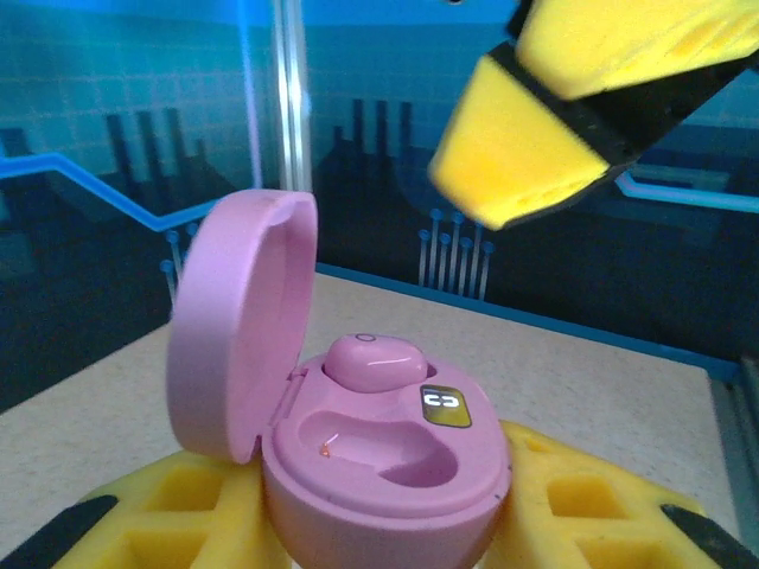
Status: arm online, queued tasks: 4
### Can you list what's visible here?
Open pink earbud case, one earbud, yellow gripper fingers, patterned blue walls

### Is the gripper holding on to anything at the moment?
Yes, the yellow fingers at the bottom are holding an open pink case.

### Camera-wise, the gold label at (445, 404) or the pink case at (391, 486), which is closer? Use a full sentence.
Of the two, the gold label at (445, 404) and the pink case at (391, 486), the one nearest the camera is the pink case.

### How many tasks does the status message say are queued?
The status message says 4 tasks are queued.

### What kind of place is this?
A pale speckled surface enclosed by blue walls with circuit-like graphics

